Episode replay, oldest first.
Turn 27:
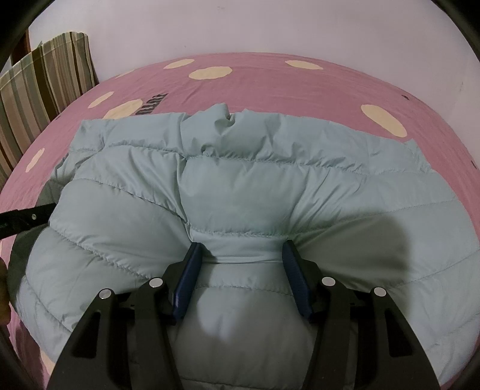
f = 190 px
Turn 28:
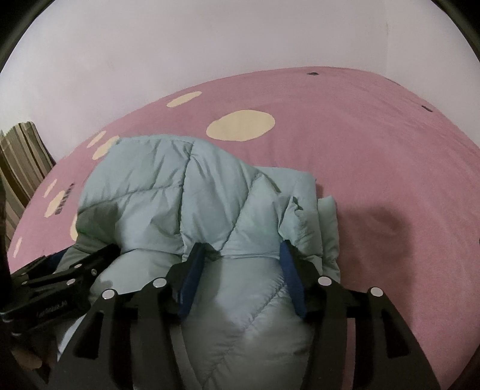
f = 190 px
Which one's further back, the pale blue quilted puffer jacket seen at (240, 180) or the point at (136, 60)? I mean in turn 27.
the point at (136, 60)
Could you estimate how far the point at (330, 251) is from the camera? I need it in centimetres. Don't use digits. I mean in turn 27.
eleven centimetres
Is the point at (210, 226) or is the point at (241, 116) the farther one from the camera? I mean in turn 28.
the point at (241, 116)
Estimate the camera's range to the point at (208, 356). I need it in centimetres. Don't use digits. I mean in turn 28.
seven centimetres
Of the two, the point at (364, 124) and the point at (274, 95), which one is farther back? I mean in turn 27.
the point at (274, 95)
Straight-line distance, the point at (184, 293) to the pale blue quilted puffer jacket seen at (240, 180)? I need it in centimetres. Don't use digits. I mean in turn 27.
eight centimetres
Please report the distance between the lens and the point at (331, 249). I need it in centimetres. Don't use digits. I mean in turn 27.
eleven centimetres
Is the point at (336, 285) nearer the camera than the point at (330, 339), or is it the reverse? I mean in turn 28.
the point at (330, 339)
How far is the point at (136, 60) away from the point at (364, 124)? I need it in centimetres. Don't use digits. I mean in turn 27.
ninety-three centimetres
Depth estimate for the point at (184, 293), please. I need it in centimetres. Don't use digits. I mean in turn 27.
eight centimetres
